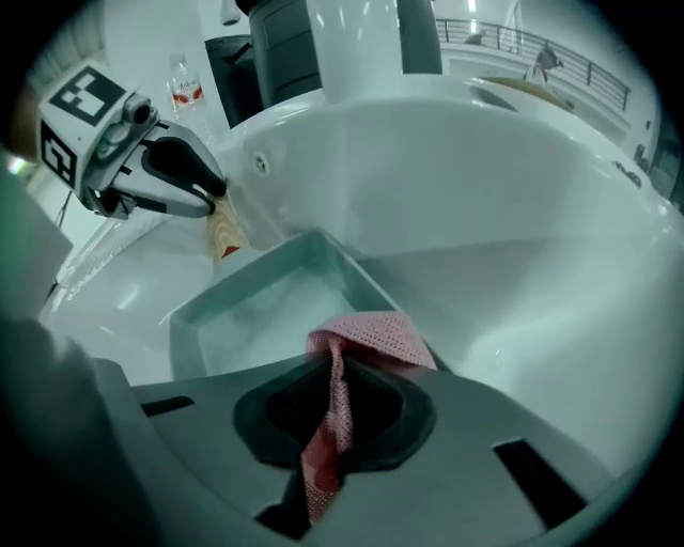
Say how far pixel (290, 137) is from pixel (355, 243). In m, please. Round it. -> Roughly 0.09 m
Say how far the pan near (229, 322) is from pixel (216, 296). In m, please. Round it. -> Roughly 0.03 m
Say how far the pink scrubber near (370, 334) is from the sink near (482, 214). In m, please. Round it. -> Roughly 0.09 m
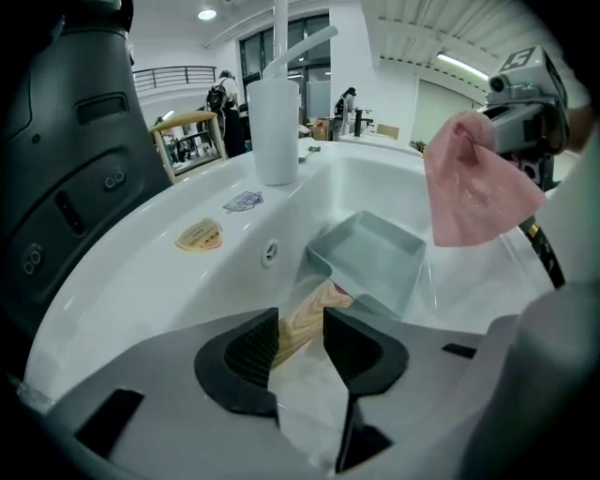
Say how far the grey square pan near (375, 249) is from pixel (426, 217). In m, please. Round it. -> Roughly 0.15 m
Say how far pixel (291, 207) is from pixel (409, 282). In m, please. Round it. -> Roughly 0.22 m
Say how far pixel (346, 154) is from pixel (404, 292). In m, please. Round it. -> Roughly 0.31 m
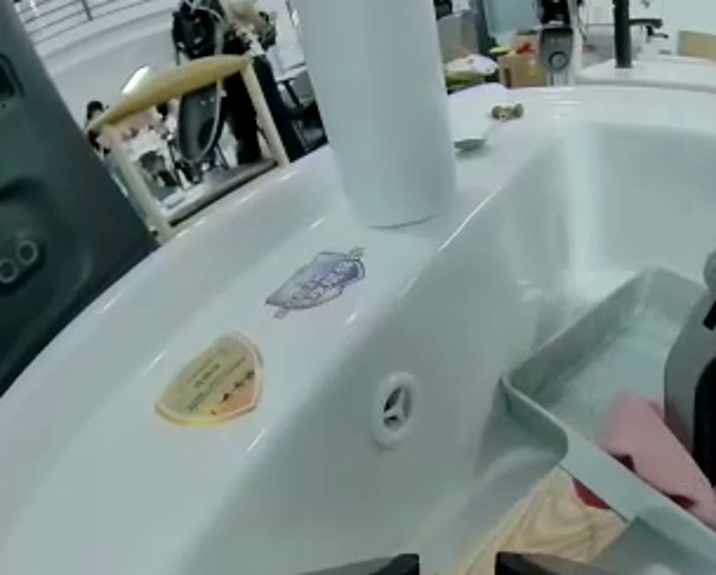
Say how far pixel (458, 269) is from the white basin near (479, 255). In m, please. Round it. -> Roughly 0.02 m
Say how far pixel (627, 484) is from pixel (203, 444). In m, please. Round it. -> Roughly 0.16 m
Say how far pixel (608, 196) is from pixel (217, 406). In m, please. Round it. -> Roughly 0.32 m
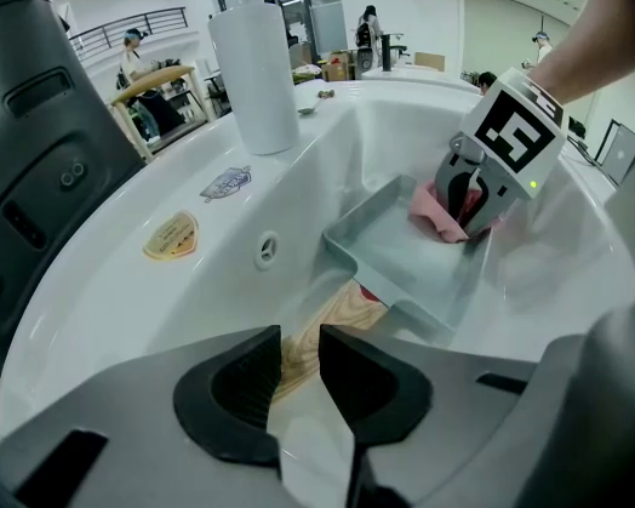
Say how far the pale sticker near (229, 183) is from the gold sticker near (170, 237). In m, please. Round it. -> Roughly 0.06 m
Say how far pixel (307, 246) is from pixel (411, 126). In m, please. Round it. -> Roughly 0.25 m
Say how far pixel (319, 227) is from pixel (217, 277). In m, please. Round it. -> Roughly 0.12 m
